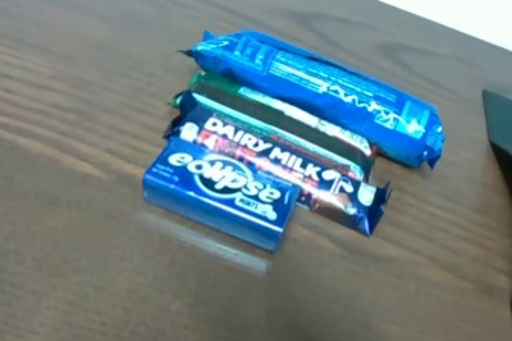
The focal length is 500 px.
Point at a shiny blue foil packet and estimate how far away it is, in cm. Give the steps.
Pixel: (272, 66)
Edge pixels: (309, 111), (332, 61)
Size in pixels = sqrt((332 - 309)**2 + (111 - 61)**2) = 55 px
Physical size ~ 3.8 cm
Distance from the camera = focal length * physical size / size in pixels = 500 * 3.8 / 55 = 34.5 cm
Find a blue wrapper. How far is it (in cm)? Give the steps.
Pixel: (208, 186)
Edge pixels: (152, 163), (289, 219)
Size in pixels = sqrt((289 - 152)**2 + (219 - 163)**2) = 148 px
Physical size ~ 7.8 cm
Distance from the camera = focal length * physical size / size in pixels = 500 * 7.8 / 148 = 26.4 cm
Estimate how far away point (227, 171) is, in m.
0.27
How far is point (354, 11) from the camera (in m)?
0.49
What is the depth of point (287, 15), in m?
0.45
